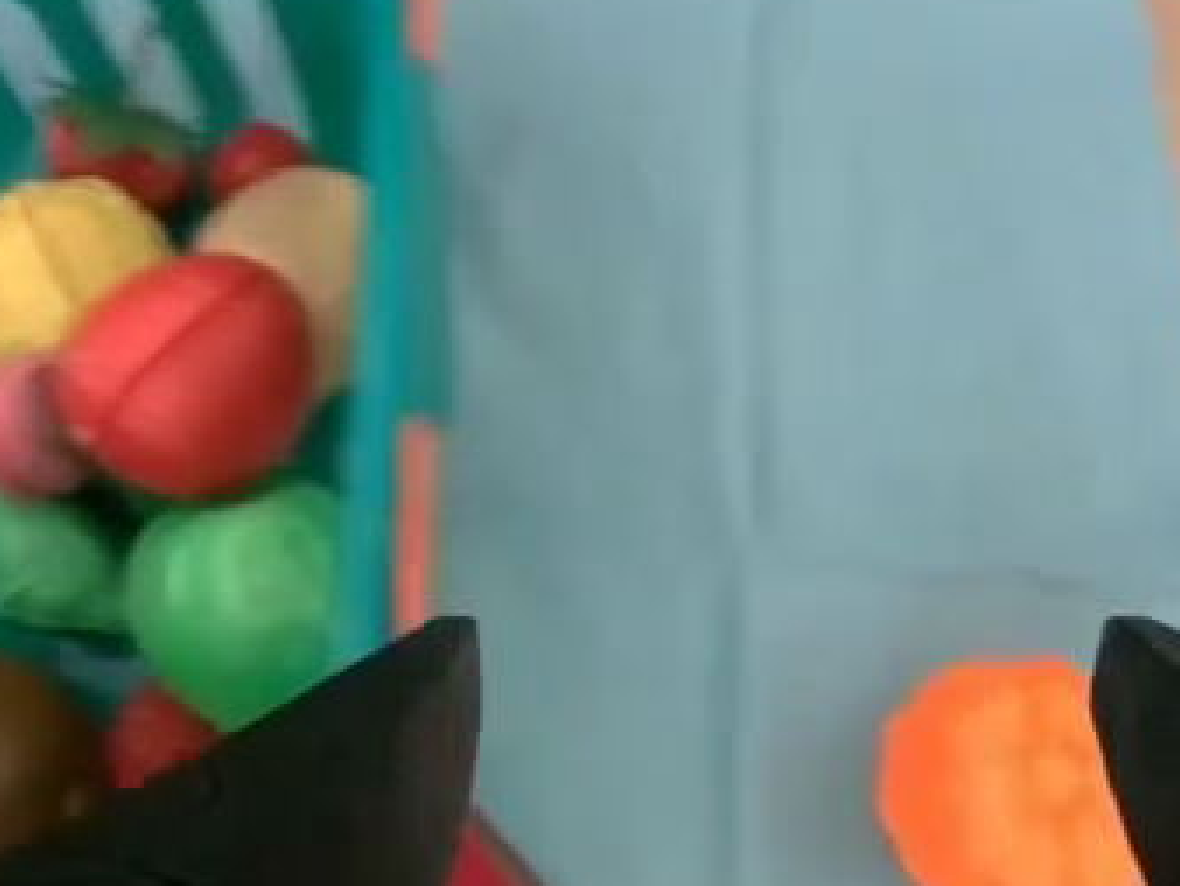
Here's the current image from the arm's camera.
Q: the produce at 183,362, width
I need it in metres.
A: 0.044
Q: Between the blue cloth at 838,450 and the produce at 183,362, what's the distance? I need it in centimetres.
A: 14.2
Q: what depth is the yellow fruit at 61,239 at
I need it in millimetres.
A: 235
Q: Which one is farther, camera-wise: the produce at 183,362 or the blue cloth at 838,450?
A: blue cloth
